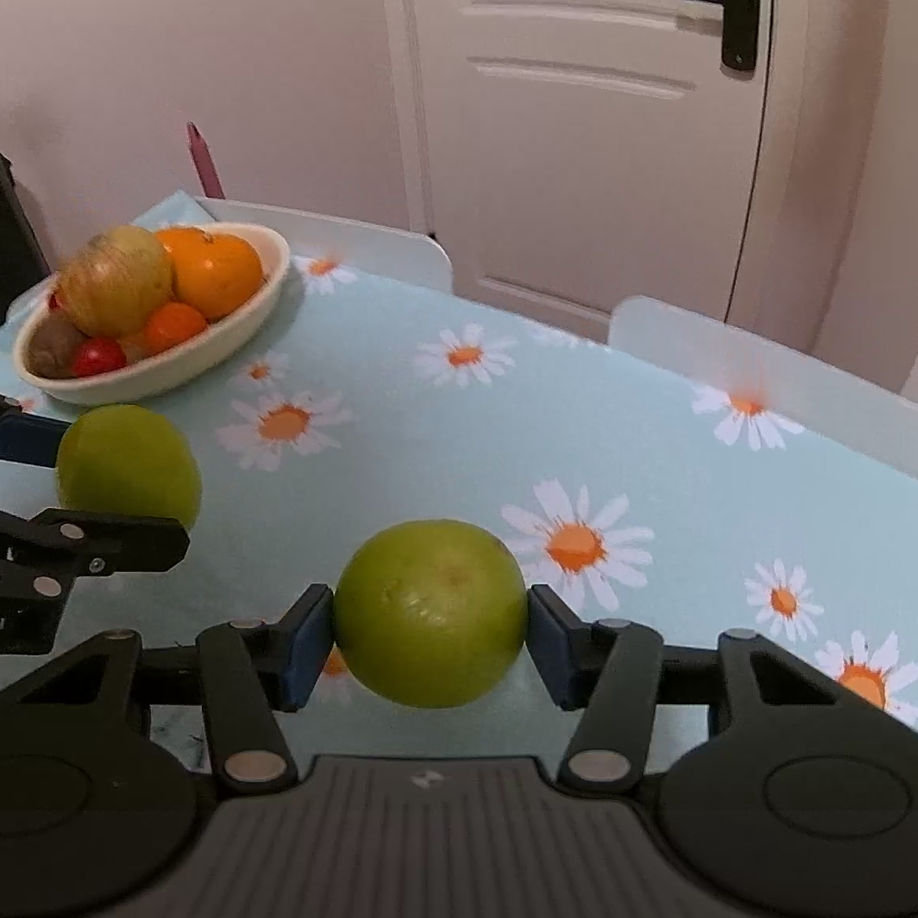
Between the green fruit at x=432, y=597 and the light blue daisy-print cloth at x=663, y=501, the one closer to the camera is the green fruit.
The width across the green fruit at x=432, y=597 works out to 4 centimeters.
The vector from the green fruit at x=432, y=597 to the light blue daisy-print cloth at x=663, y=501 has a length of 15 centimeters.
